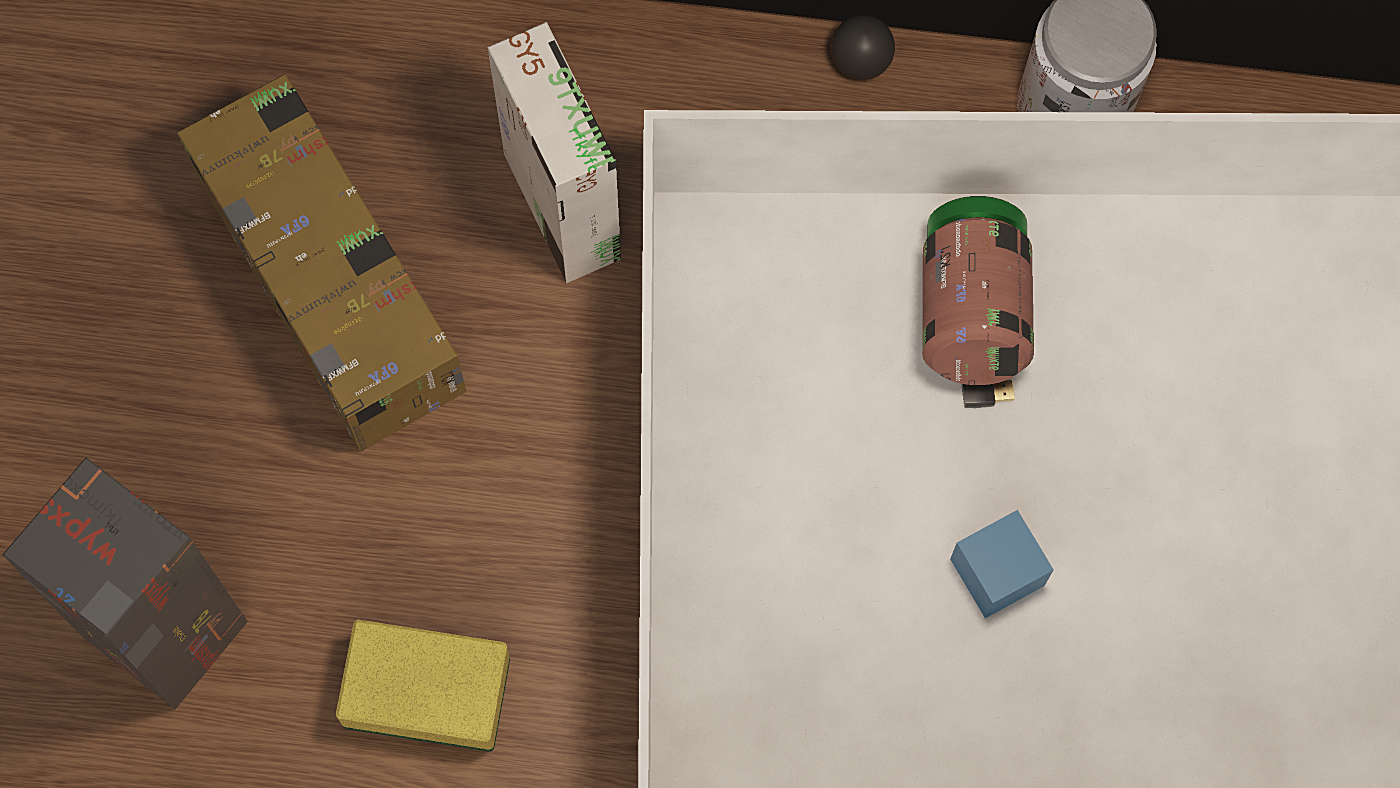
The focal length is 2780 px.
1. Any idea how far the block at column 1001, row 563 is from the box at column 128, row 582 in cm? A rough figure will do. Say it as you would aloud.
fifty centimetres
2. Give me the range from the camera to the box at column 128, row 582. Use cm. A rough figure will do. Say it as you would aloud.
one hundred forty-two centimetres
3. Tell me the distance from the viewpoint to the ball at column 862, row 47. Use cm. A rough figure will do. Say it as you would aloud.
one hundred seventy centimetres
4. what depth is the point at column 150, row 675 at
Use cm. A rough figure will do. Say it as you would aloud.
one hundred fifty-three centimetres
